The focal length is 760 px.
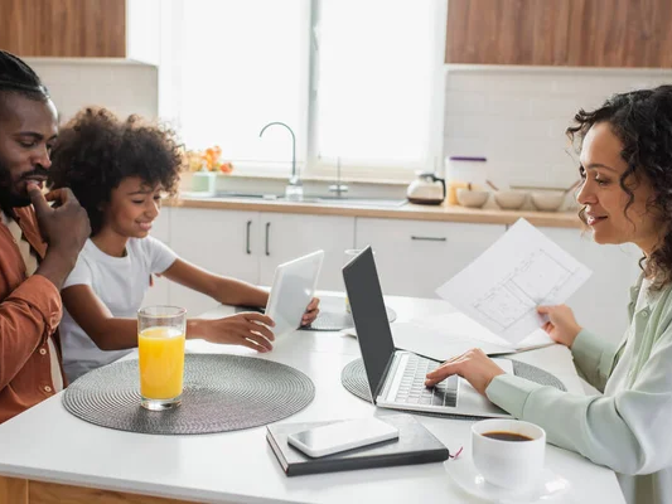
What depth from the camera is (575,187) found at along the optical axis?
3.57 m

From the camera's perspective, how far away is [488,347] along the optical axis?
163 cm

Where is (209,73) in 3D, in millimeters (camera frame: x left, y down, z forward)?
(693, -981, 4176)

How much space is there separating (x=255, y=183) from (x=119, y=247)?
2129 millimetres

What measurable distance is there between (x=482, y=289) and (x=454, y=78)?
2.32m

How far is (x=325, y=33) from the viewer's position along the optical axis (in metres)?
4.02

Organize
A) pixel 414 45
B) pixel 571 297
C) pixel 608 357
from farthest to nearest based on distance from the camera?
pixel 414 45 → pixel 571 297 → pixel 608 357

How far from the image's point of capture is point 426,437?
104 centimetres

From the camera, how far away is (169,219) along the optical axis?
11.7 ft

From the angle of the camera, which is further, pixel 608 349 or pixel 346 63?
pixel 346 63

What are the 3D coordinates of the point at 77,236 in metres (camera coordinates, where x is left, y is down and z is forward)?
(0.51, -0.03, 1.51)

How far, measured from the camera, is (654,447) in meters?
1.02

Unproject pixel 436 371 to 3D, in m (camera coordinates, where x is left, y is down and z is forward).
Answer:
(-0.17, 0.20, 1.28)

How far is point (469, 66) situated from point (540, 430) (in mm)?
2753

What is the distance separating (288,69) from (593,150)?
3.03 m

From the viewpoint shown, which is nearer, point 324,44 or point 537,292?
point 537,292

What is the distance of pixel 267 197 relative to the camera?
12.9 ft

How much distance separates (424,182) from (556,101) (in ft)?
2.59

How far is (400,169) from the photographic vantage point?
13.2 feet

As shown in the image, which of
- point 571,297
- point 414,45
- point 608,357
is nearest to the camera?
point 608,357

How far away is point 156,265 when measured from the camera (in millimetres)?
2151

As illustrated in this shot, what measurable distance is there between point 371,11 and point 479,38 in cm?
77
